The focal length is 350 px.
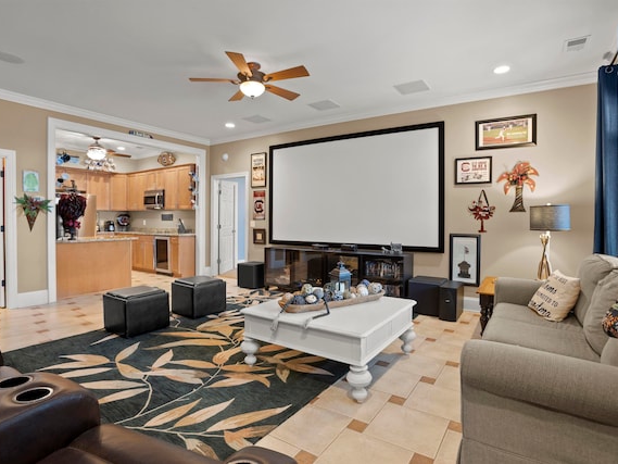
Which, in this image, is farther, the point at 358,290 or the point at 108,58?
the point at 108,58

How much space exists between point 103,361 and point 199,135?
5104 mm

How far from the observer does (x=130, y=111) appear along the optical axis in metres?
5.47

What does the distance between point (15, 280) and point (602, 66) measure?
7.46m

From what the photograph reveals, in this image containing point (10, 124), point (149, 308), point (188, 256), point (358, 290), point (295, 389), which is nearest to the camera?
point (295, 389)

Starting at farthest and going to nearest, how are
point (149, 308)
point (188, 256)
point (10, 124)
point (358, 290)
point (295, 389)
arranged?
point (188, 256), point (10, 124), point (149, 308), point (358, 290), point (295, 389)

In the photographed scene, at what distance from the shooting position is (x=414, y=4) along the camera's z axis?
2731mm

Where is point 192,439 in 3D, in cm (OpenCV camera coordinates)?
(-64, 115, 195)

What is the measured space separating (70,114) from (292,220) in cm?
376

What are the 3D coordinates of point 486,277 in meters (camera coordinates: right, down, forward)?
(2.22, 0.57, 4.36)

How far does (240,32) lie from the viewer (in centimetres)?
315

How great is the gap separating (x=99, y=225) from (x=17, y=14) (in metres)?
7.03

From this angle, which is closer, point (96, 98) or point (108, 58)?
point (108, 58)

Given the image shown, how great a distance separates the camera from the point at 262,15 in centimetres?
291

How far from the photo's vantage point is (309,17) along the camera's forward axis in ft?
9.63

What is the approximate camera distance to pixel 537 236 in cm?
423

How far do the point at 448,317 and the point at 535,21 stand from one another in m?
3.06

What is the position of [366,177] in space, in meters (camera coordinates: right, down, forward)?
(0.89, -0.84, 5.41)

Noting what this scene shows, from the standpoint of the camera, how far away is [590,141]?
395cm

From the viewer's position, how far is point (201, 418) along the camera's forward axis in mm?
2152

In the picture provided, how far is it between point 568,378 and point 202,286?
3.72 meters

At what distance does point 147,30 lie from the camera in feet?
10.3

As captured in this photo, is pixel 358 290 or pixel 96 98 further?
pixel 96 98
